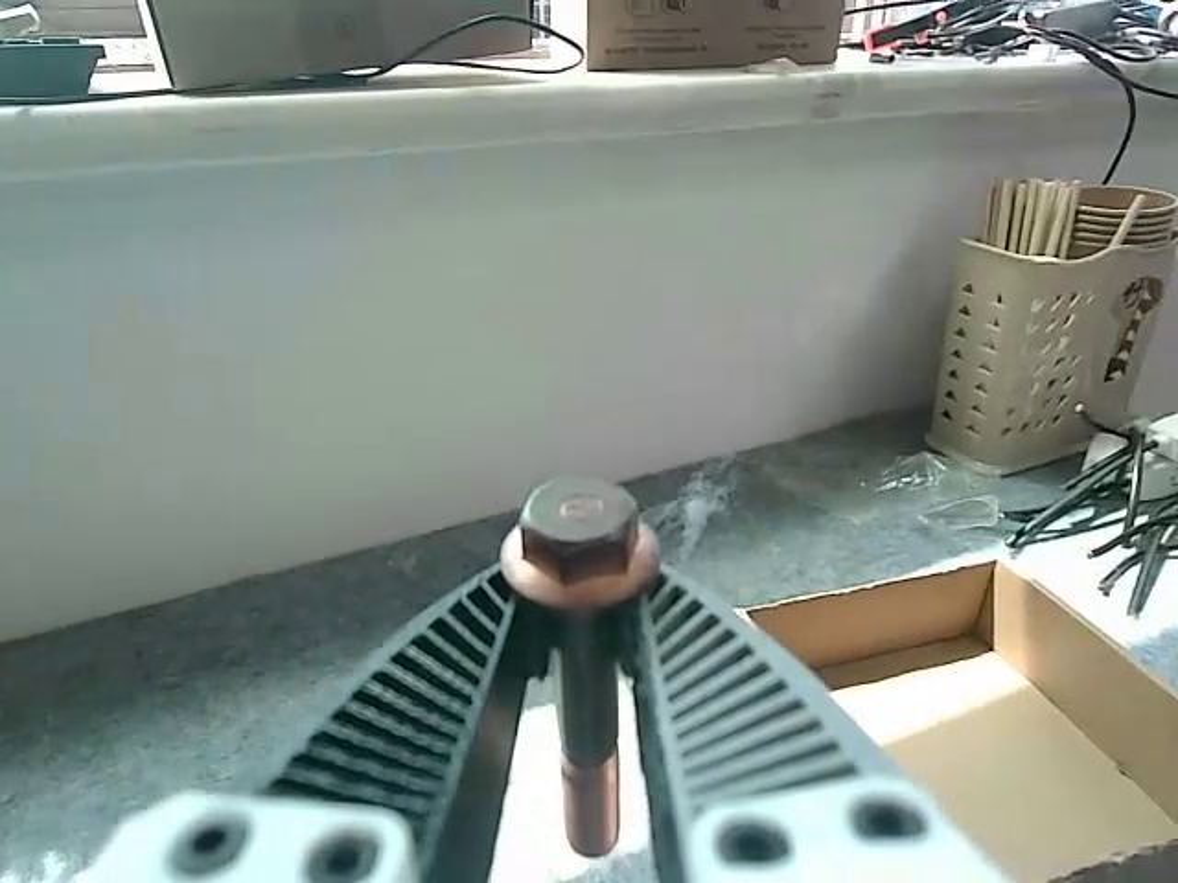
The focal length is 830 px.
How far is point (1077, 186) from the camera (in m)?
0.56
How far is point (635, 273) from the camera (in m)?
0.53
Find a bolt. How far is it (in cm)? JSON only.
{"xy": [578, 523], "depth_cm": 11.2}
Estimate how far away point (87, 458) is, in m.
0.44
